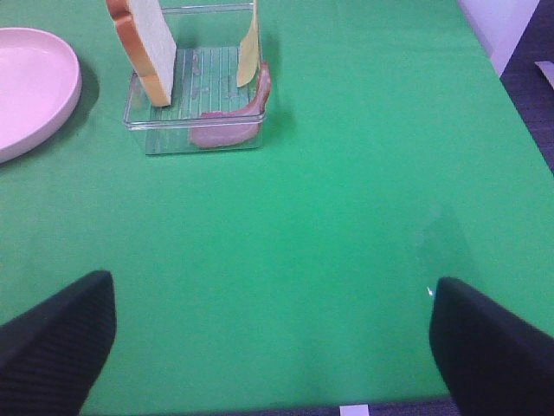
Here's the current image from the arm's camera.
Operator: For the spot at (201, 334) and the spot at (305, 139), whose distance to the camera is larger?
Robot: spot at (305, 139)
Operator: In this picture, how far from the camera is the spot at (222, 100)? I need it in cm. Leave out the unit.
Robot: 48.4
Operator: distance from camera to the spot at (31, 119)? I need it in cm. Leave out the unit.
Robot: 46.5
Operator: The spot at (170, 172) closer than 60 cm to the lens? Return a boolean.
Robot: true
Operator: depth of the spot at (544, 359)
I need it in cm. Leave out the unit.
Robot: 8.0
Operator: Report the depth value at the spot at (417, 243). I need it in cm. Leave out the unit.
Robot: 37.3
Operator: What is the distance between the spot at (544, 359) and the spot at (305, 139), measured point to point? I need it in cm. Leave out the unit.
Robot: 37.9
